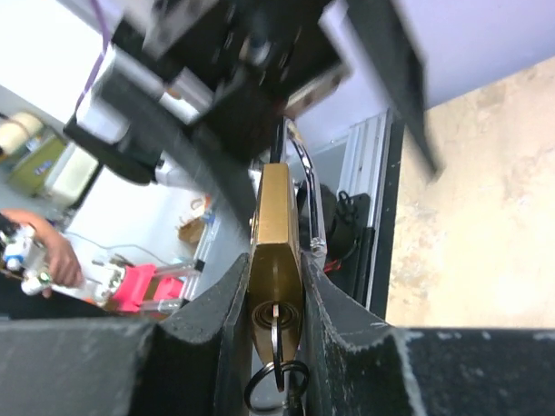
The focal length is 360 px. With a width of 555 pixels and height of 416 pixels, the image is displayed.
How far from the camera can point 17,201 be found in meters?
2.180

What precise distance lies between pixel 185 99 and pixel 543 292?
0.401 m

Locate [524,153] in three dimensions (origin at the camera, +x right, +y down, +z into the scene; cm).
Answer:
(32.4, -7.1, 46.2)

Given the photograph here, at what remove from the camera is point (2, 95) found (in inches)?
84.07

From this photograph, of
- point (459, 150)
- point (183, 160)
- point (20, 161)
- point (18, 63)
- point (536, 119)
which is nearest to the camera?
point (183, 160)

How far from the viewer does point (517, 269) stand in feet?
1.305

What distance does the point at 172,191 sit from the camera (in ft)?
8.390

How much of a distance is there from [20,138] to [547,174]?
8.502 feet

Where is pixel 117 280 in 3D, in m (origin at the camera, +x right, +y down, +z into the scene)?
(-0.476, 0.215, 1.056)

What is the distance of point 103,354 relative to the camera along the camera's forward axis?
0.034 meters

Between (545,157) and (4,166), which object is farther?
(4,166)

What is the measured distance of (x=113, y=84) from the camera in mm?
170

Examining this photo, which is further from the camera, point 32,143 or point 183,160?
point 32,143

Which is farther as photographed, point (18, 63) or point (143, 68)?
point (18, 63)

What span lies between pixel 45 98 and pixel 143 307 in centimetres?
173.2

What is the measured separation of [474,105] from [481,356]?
0.633 meters

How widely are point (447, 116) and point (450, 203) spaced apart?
17.6 centimetres

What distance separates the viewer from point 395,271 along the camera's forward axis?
515mm

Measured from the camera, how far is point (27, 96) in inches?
82.79

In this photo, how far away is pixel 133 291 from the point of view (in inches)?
41.48

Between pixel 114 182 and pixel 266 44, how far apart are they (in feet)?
7.725

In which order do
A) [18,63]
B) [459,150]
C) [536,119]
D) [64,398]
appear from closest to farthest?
[64,398], [536,119], [459,150], [18,63]

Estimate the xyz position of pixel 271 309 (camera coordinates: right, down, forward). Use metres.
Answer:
(-0.002, 0.030, 0.106)
